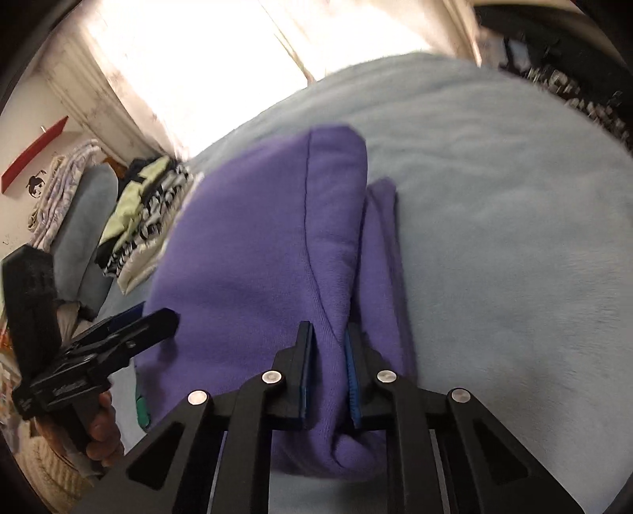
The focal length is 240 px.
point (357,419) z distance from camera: 7 centimeters
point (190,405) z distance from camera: 6 centimeters
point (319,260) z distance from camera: 15 centimeters
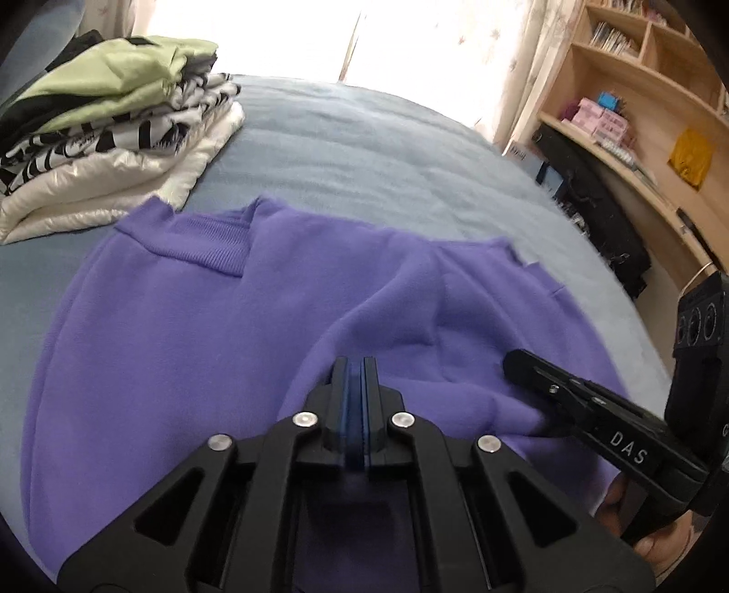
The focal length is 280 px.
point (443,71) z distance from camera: 108 centimeters
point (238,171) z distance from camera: 32 centimeters
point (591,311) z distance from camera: 35 centimeters
